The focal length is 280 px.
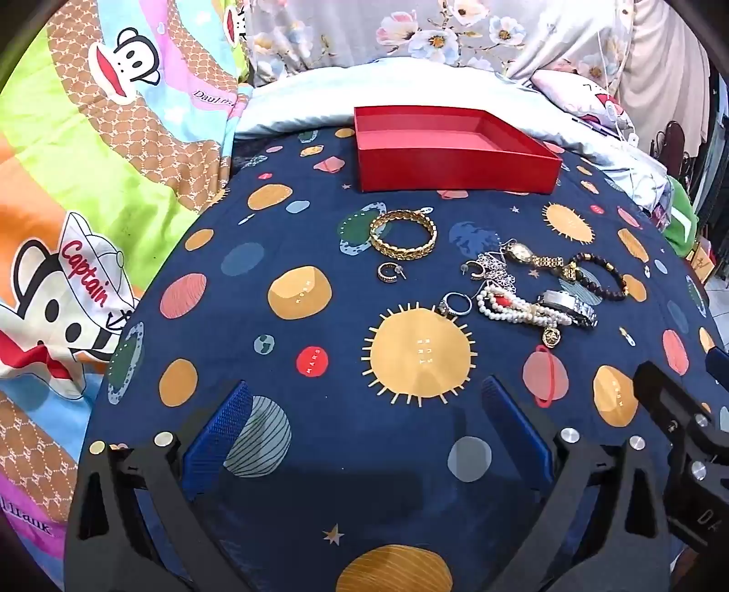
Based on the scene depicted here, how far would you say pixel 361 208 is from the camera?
0.264 m

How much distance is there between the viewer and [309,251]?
22.7cm

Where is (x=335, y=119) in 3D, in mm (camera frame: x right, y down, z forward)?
(-53, -320, 432)

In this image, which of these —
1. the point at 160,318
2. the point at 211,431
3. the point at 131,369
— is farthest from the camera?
the point at 160,318

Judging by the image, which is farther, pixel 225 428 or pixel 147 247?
pixel 147 247

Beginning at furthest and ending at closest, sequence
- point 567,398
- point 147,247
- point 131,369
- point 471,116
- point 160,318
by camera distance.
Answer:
point 471,116, point 147,247, point 160,318, point 131,369, point 567,398

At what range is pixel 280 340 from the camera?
17.1 centimetres

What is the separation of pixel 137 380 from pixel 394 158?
0.300 metres

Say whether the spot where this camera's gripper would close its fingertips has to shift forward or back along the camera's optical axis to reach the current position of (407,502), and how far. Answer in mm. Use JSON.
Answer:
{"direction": "back", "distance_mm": 23}

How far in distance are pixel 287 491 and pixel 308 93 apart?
2.570 ft

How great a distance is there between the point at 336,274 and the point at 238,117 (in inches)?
20.05

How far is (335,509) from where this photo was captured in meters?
0.106

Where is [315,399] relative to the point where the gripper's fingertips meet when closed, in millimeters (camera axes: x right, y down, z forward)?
(-27, 22, 16)

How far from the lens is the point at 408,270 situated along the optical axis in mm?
207

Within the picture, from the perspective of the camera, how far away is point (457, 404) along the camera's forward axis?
0.140 metres

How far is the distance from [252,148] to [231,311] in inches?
16.17

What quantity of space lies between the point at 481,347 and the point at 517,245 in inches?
4.20

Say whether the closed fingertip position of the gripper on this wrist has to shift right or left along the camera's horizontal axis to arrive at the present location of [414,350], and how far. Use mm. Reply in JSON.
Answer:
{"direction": "right", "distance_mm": 30}

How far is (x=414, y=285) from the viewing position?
0.198m

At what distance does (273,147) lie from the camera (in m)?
0.431

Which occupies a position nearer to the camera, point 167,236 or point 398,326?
point 398,326

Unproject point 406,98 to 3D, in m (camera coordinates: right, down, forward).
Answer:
(0.090, -0.430, 0.494)

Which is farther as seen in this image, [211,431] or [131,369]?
[131,369]

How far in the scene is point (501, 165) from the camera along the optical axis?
252 millimetres

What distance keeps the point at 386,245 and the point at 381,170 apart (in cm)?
10.1

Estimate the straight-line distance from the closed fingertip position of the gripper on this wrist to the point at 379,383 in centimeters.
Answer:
2.6

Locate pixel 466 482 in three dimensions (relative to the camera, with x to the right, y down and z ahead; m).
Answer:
(0.051, 0.093, 0.110)
